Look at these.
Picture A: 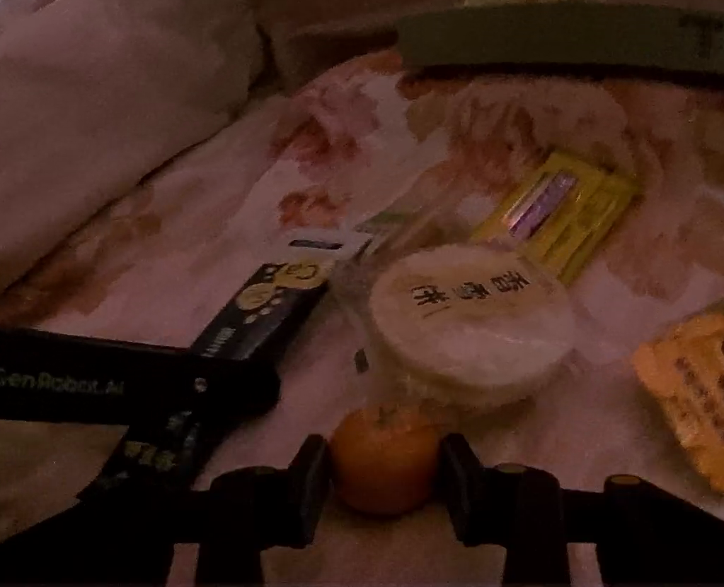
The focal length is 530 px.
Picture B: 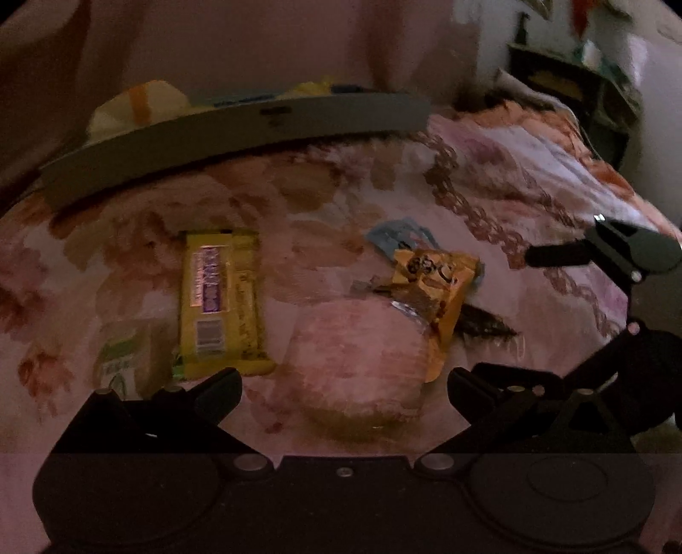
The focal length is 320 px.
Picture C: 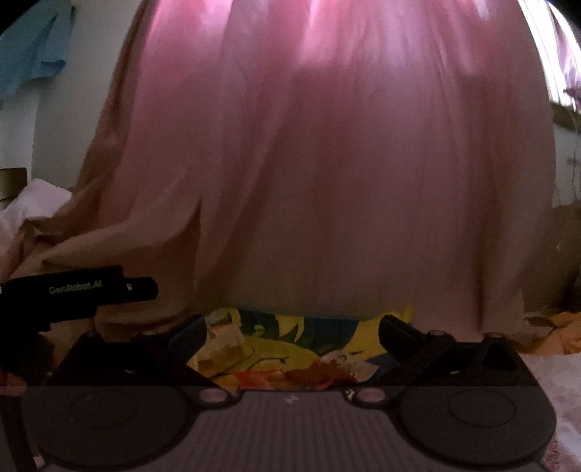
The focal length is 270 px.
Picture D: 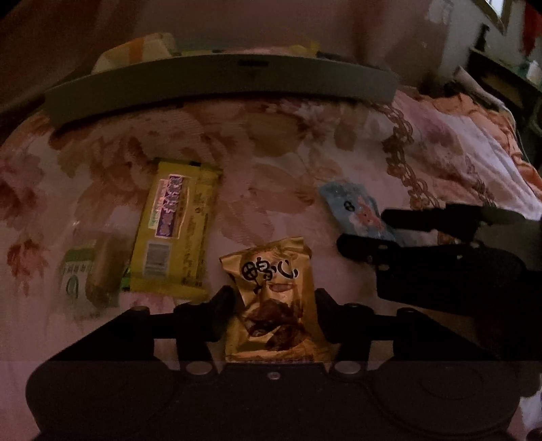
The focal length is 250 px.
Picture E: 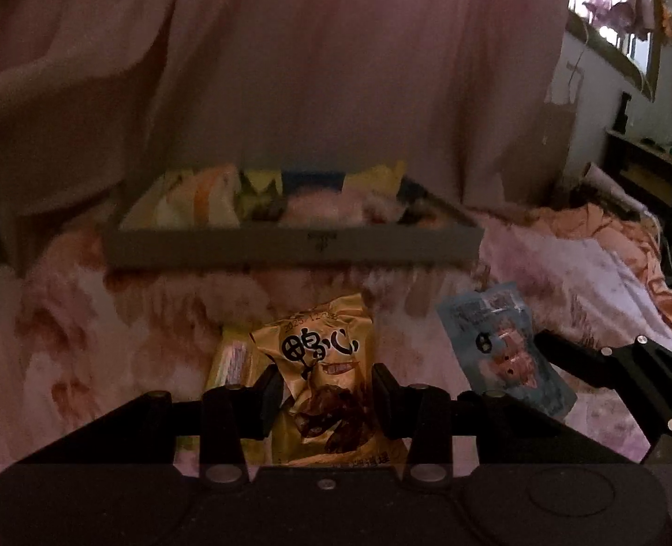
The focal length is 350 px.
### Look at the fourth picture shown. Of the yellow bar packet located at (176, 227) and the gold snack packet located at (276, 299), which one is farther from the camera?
yellow bar packet

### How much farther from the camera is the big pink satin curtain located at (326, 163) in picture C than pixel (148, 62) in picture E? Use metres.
0.154

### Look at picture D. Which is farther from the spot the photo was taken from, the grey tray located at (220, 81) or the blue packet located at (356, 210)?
blue packet

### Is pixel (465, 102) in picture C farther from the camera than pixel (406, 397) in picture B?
yes

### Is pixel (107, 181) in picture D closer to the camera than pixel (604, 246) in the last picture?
yes

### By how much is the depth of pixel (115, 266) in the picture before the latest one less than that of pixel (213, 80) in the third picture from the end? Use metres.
0.304

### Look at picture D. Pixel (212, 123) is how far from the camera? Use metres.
0.193

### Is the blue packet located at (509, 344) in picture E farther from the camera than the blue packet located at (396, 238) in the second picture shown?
no

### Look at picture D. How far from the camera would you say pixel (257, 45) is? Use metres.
0.375

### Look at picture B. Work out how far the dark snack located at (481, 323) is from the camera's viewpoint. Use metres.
0.200

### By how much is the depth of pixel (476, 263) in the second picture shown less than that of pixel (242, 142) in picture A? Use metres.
0.206

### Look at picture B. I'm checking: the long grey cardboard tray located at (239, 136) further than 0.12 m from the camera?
yes

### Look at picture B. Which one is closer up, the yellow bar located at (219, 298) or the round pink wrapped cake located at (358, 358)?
round pink wrapped cake

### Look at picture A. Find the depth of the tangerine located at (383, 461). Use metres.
0.127

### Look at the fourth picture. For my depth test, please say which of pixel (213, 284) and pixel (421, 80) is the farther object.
pixel (421, 80)

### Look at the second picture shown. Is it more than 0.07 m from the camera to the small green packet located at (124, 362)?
yes

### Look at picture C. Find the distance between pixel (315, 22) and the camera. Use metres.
0.447

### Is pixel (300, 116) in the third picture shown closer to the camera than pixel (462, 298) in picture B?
no

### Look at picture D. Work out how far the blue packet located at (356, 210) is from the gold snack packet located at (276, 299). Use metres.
0.111

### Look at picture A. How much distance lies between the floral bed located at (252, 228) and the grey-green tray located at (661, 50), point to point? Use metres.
0.251

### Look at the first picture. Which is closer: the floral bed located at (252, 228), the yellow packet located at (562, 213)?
yellow packet

